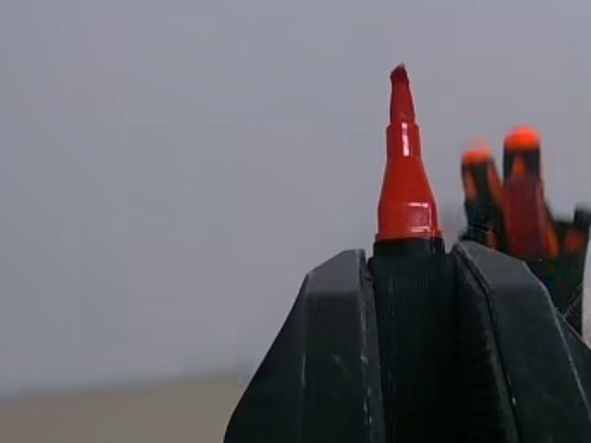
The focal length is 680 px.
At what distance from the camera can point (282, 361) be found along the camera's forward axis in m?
0.072

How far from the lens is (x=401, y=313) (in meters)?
0.089

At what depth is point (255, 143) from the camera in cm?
53.1

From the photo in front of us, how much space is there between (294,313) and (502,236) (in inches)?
14.08

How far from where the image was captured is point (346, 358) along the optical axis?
69 millimetres

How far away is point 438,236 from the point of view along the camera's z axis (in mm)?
96

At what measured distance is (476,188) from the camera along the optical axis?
0.461 metres

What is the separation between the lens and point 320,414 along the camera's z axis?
0.209ft

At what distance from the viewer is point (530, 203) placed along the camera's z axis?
15.93 inches

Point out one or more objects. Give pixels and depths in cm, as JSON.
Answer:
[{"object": "black marker", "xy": [404, 162], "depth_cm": 10.2}]

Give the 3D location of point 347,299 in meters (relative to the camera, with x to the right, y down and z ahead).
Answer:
(0.006, 0.009, 0.078)

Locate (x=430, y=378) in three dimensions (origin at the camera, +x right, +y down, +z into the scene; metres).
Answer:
(0.017, 0.020, 0.086)

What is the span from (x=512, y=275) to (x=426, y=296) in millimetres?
14
